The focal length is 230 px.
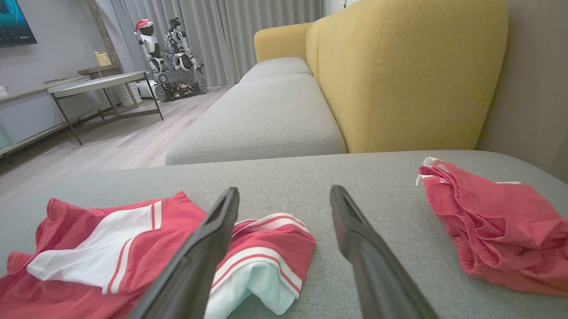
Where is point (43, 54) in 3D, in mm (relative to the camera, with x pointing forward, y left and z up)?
(2278, 2505, 1110)

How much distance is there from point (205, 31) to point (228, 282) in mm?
4003

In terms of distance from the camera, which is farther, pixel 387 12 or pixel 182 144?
pixel 182 144

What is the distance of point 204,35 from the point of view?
11.410 feet

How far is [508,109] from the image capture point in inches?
19.74

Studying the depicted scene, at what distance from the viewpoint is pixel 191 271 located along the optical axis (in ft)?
0.211

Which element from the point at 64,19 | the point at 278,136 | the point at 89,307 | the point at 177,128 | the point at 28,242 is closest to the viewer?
the point at 89,307

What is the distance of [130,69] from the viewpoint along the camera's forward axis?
3.543m

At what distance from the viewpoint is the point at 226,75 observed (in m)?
3.735

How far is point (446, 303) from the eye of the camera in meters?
0.193

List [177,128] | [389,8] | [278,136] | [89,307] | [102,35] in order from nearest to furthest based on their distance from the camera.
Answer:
[89,307]
[389,8]
[278,136]
[177,128]
[102,35]

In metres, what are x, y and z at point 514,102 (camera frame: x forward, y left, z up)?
(0.488, -0.501, 0.125)

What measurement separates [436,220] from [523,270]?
9.8 centimetres

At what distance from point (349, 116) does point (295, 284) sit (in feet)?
1.792

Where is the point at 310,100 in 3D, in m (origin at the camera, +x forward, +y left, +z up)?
(0.922, -0.104, 0.233)

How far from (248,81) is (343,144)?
3.139ft

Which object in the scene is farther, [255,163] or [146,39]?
[146,39]

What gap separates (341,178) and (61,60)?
352.2cm

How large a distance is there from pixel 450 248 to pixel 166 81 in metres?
3.602

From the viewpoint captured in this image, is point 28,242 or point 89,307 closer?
point 89,307

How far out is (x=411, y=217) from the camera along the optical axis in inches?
11.23

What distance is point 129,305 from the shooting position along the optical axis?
199mm

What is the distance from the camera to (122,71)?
292.6 centimetres
